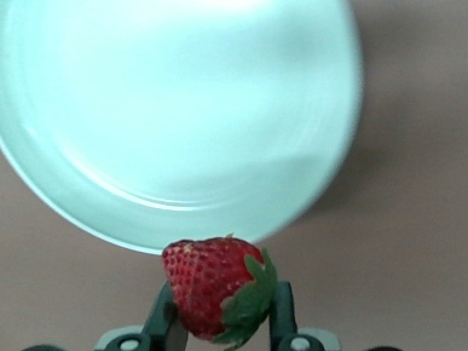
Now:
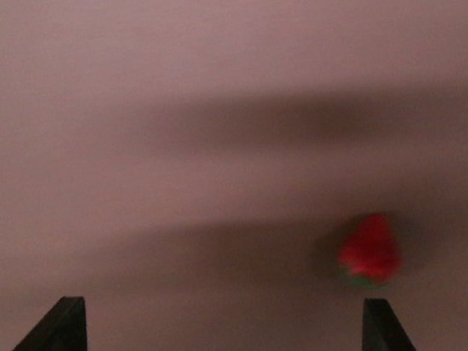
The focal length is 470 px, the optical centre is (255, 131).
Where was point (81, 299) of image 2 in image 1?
on the gripper
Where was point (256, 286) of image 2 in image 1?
out of view
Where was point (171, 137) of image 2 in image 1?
out of view
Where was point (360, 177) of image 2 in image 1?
out of view
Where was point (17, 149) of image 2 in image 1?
out of view
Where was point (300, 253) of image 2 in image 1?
out of view
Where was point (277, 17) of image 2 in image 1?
out of view
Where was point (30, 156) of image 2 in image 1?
out of view
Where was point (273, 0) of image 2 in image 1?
out of view
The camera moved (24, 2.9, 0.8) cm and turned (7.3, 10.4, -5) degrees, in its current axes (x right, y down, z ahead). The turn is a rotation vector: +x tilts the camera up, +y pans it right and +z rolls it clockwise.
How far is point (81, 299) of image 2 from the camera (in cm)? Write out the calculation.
Match in image 1: it moves with the camera, so can't triangulate
Estimated depth ≈ 15.0 cm
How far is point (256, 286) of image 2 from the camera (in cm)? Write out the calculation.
Match in image 1: out of view, so can't triangulate
Estimated depth ≈ 26.6 cm
